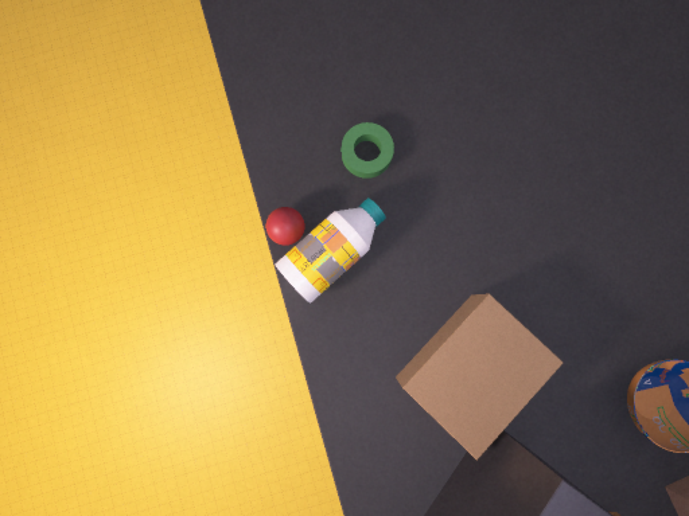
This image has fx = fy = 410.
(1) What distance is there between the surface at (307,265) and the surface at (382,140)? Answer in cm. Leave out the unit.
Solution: 17.3
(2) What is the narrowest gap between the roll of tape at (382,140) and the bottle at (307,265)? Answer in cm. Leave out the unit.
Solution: 3.3
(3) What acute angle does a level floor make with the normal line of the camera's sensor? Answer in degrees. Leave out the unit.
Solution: 84
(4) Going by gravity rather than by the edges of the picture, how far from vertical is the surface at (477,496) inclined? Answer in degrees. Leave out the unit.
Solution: 0
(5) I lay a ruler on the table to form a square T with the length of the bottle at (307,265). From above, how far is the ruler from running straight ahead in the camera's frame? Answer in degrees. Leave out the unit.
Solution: 42
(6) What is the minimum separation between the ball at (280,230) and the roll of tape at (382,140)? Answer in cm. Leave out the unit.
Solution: 7.9
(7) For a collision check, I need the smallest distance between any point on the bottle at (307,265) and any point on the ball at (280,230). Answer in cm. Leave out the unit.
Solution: 0.5
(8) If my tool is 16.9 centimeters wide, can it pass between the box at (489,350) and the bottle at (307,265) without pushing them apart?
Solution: No.
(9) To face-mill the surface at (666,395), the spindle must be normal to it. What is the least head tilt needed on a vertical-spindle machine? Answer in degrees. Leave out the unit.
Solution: 1
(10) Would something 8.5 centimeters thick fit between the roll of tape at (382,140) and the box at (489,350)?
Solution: Yes.
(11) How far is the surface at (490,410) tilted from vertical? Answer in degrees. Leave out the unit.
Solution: 90
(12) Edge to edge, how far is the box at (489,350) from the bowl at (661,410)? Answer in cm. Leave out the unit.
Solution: 8.8
